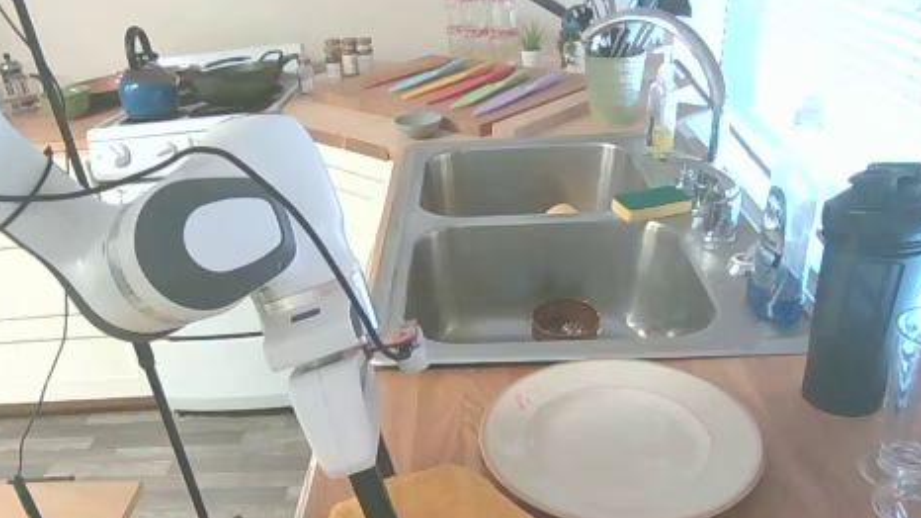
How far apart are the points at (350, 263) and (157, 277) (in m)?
0.149
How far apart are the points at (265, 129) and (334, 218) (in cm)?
7.9
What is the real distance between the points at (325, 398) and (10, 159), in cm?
27.1
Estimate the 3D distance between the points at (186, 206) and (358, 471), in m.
0.217
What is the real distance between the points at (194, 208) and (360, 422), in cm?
17.3
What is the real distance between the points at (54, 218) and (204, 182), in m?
0.131
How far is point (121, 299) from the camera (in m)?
0.528
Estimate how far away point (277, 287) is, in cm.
55.5
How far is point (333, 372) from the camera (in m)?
0.518
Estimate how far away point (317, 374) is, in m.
0.520
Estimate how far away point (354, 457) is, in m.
0.517
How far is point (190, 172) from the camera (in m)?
0.512
